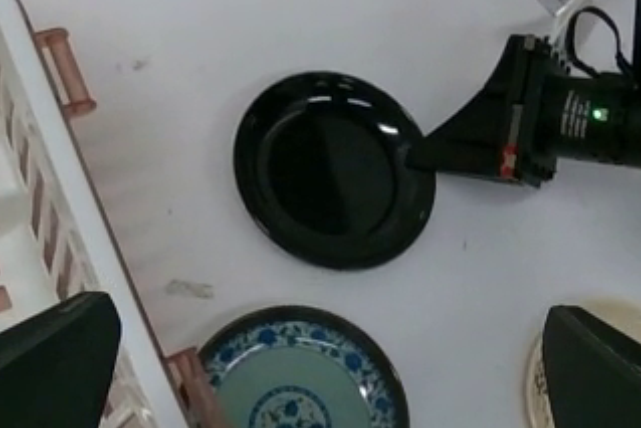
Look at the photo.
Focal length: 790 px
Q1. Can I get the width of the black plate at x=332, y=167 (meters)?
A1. Best guess: 0.150 m.

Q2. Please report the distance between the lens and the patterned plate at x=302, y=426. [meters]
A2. The camera is 0.508 m from the patterned plate at x=302, y=426.

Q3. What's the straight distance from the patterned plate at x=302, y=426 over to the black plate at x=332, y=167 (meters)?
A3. Around 0.183 m.

